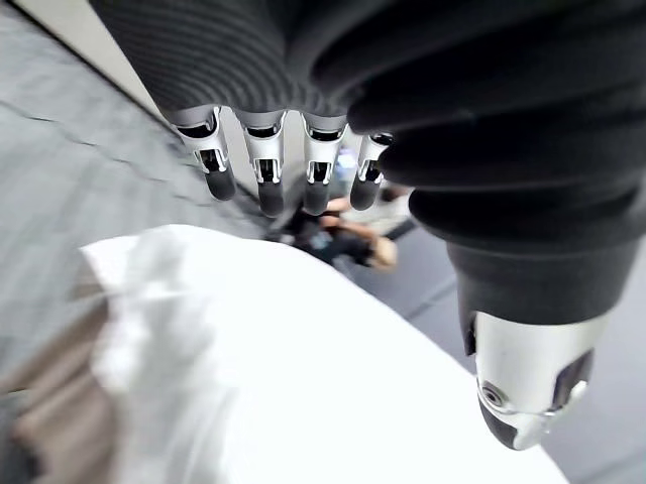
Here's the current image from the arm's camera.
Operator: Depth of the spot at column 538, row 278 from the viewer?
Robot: 2.5 in
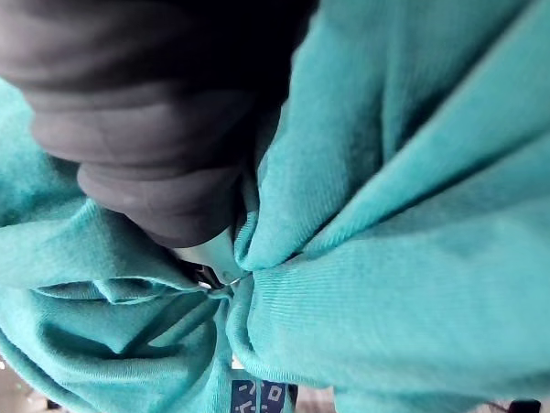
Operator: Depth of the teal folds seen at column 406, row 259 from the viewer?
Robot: 2.1 in
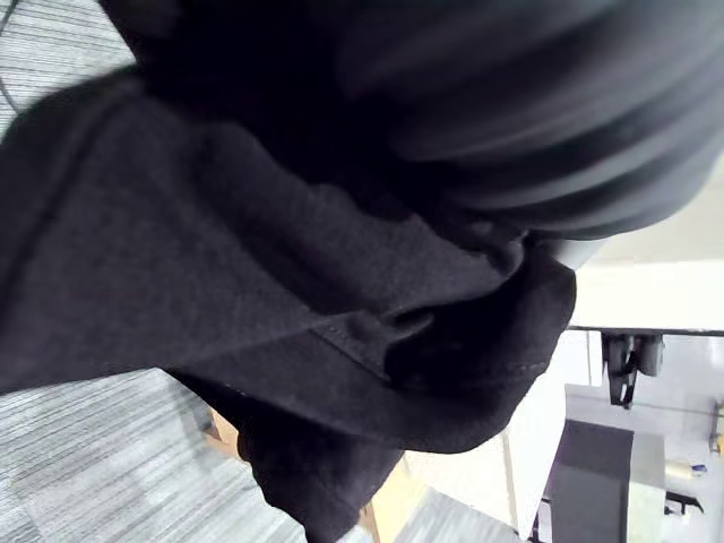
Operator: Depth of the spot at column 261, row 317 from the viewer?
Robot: 2.4 in
